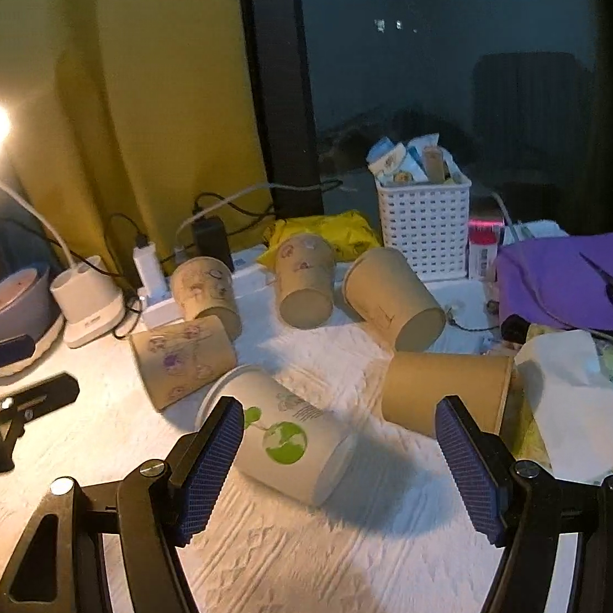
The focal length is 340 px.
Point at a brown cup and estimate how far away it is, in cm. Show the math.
Pixel: (382, 286)
Edge pixels: (356, 259), (435, 340)
Size in the image = √((435 - 356)² + (340 - 259)²) = 113 px
Physical size ≈ 10.2 cm
Distance from the camera = focal length × physical size / size in the image = 340 × 10.2 / 113 = 30.7 cm
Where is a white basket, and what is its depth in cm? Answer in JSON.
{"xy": [422, 218], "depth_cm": 34.4}
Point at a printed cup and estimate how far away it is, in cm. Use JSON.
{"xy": [296, 448], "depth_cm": 17.2}
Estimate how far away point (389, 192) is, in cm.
32.9
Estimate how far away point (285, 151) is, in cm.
40.7
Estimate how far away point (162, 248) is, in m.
0.396
